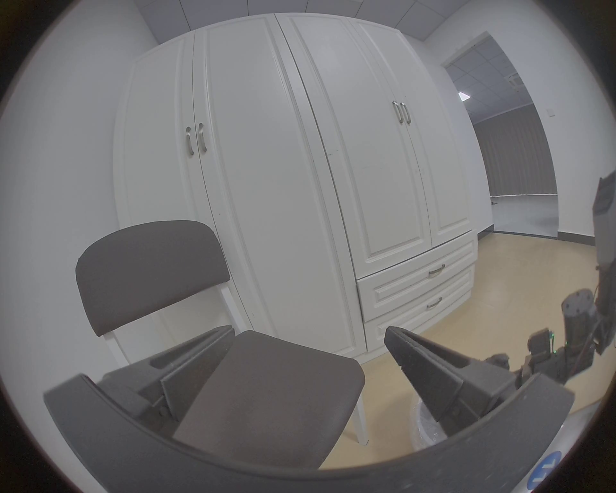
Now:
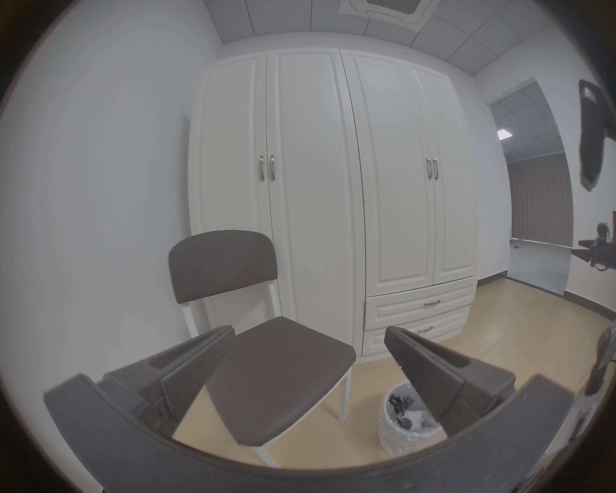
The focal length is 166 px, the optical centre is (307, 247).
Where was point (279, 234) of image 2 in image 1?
[223, 218]
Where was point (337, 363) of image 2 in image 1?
[336, 396]
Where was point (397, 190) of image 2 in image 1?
[366, 139]
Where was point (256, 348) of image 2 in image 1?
[211, 386]
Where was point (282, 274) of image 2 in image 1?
[237, 273]
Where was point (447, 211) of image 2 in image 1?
[428, 158]
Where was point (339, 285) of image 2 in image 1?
[318, 271]
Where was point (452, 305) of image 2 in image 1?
[457, 268]
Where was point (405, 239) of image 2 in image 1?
[389, 196]
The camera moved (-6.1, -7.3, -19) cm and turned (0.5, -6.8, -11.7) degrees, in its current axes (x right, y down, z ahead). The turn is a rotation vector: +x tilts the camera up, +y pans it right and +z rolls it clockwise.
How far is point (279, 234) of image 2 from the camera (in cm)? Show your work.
Match in image 1: (223, 218)
Lens distortion: too large to triangulate
Estimated depth ≈ 69.2 cm
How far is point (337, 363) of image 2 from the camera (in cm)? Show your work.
Match in image 1: (336, 396)
Lens distortion: too large to triangulate
Estimated depth ≈ 38.3 cm
